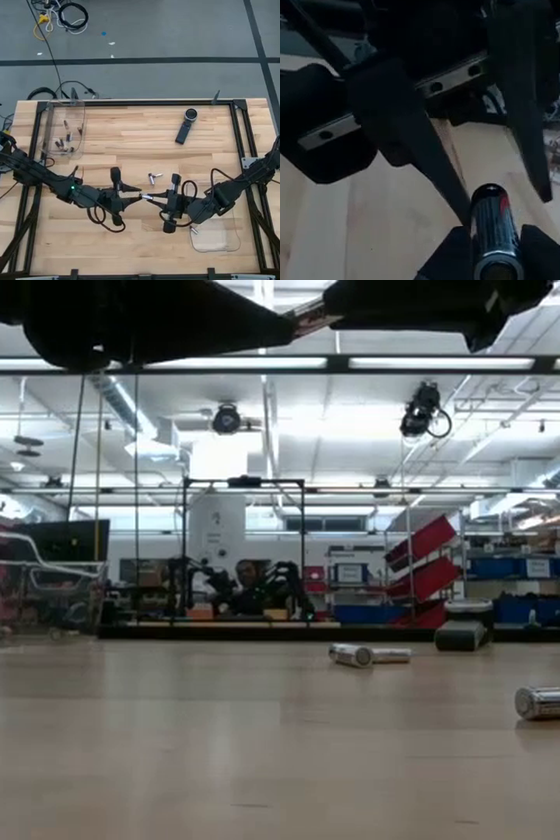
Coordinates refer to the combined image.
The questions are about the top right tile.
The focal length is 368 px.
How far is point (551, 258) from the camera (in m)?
0.082
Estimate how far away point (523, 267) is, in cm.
8.7
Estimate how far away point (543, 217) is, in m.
0.431
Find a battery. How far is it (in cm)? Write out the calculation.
Pixel: (497, 245)
Endpoints: (475, 242), (519, 238)
Size in the image = sqrt((519 - 475)^2 + (242 - 238)^2) = 44 px
Actual size: about 1.2 cm
Distance = focal length * actual size / size in the image = 368 * 1.2 / 44 = 10.0 cm
